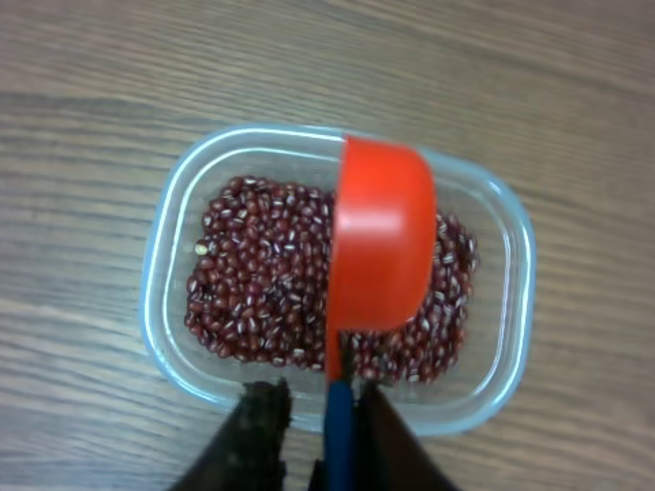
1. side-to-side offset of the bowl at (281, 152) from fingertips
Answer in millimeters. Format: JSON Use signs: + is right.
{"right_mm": -19}
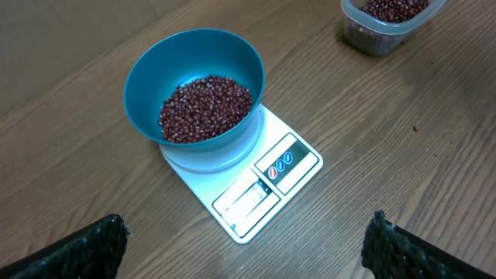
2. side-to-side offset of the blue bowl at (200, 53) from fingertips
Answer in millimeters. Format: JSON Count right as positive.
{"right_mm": -69}
